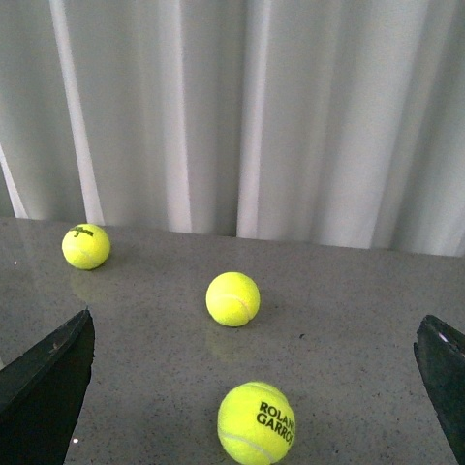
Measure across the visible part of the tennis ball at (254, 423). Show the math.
Real span ≈ 6.3 cm
Edges: (218, 423), (294, 423)
Span in pixels = 294 − 218 = 76 px
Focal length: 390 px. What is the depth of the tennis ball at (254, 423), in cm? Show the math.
Distance = focal length × real span / span in pixels = 390 × 6.3 / 76 = 32.3 cm
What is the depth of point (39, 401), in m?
0.075
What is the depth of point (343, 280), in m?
0.587
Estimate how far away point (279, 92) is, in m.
0.552
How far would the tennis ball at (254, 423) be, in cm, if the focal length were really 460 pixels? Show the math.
Distance = focal length × real span / span in pixels = 460 × 6.3 / 76 = 38.1 cm
